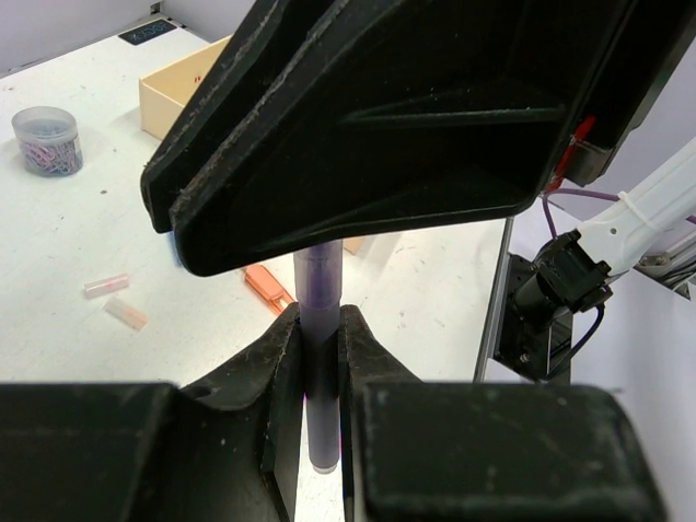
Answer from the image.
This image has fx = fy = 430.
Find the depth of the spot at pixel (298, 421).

11.2 centimeters

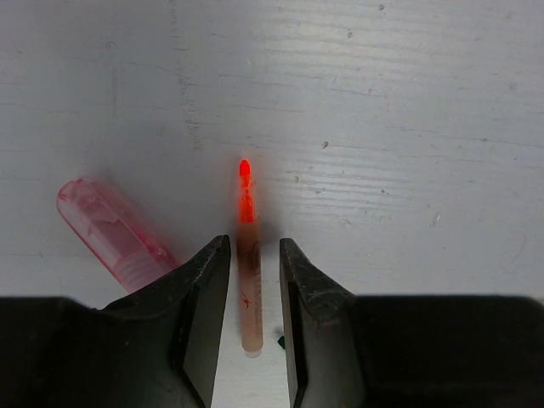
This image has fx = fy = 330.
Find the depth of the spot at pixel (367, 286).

17.4 centimeters

